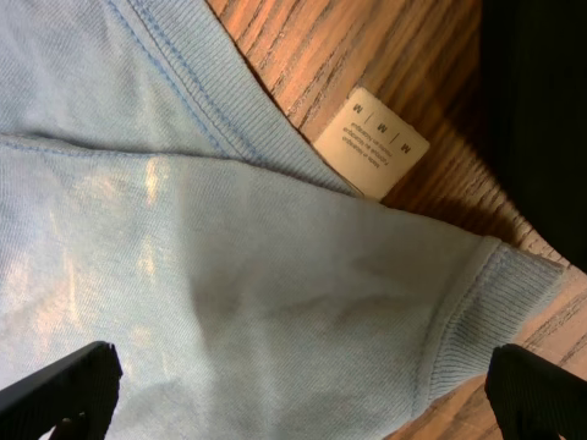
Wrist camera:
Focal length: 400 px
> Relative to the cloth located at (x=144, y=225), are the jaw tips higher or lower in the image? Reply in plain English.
The jaw tips are lower in the image.
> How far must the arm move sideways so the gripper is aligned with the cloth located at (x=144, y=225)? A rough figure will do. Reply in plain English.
Measured sideways from the fingers, the position of the cloth located at (x=144, y=225) is 2 inches left.
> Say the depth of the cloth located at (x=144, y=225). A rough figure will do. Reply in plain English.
The camera depth at the cloth located at (x=144, y=225) is 5 inches.
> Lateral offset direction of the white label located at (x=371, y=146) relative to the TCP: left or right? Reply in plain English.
For alignment with the white label located at (x=371, y=146), the direction of travel is right.
